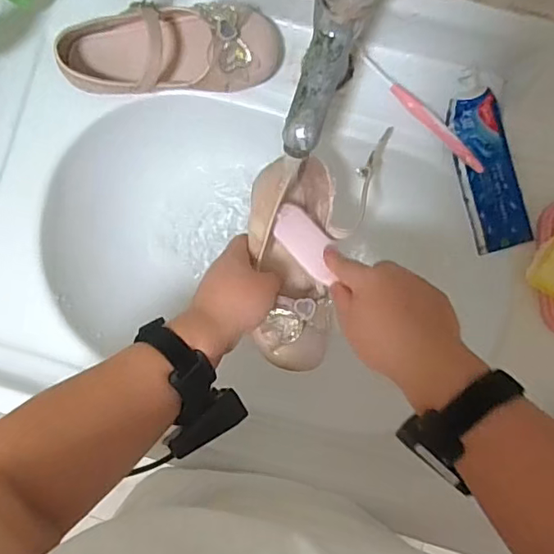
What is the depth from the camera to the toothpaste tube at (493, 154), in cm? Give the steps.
Edges: (462, 78), (507, 251)
True span across the view ≈ 17.1 cm
Span in the image = √((507 - 462)² + (251 - 78)²) = 179 px
Focal length ≈ 540 px
Depth = focal length · true span / span in the image = 540 · 17.1 / 179 = 51.6 cm
